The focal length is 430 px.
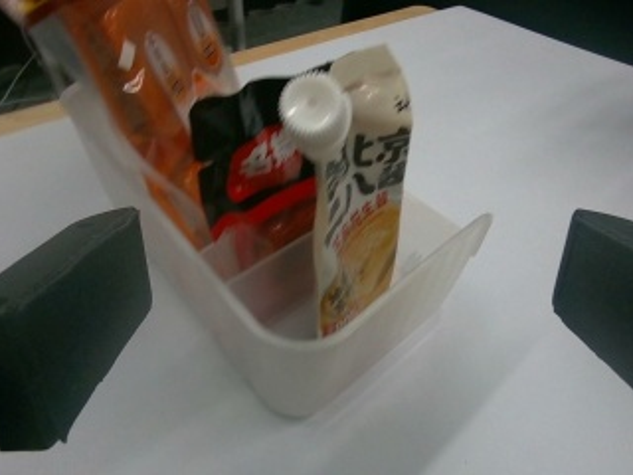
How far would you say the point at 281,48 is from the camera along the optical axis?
566mm

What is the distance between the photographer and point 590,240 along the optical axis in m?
0.08

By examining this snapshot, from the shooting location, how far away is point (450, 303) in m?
0.27

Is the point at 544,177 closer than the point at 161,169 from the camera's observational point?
No

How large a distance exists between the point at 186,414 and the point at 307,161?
0.14 m

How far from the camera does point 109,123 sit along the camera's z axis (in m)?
0.18

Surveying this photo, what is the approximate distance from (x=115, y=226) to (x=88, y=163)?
327mm

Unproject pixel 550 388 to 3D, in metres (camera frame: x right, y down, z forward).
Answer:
(0.131, 0.084, 0.235)

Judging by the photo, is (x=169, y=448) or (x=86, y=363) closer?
(x=86, y=363)

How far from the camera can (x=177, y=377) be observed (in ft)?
0.77

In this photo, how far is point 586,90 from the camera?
493 millimetres

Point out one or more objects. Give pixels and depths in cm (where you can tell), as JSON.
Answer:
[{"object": "black-and-red packet", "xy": [252, 169], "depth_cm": 17.7}, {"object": "bin", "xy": [341, 373]}, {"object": "pouch", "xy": [355, 216]}]

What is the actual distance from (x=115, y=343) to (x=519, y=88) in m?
0.53

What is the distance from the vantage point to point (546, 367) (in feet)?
0.80

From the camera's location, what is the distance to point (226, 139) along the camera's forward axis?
157 millimetres

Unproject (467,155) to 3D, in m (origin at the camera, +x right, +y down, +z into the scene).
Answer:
(0.139, -0.075, 0.390)

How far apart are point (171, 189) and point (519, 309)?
221 millimetres

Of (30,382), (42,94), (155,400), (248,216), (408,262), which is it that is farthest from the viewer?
(42,94)
